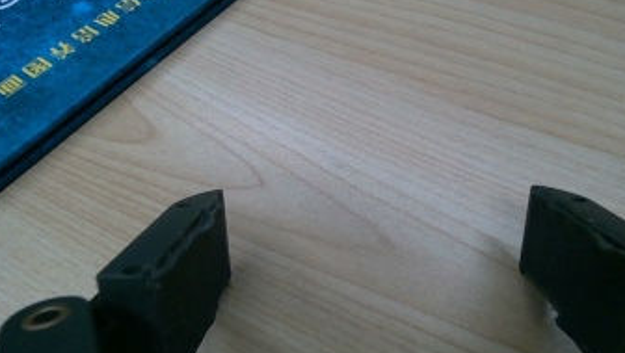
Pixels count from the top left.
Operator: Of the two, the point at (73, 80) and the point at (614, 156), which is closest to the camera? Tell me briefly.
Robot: The point at (614, 156) is in front.
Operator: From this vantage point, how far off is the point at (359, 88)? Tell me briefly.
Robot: The depth is 5.4 inches.
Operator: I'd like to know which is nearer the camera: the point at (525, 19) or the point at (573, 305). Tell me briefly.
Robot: Looks like the point at (573, 305).
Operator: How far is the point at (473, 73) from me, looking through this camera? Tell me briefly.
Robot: Roughly 5.4 inches.
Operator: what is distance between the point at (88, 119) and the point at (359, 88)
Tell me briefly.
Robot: Approximately 3.5 inches.
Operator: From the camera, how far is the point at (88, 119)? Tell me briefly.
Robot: Looks like 5.4 inches.
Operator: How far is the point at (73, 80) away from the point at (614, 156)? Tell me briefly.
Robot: 7.0 inches
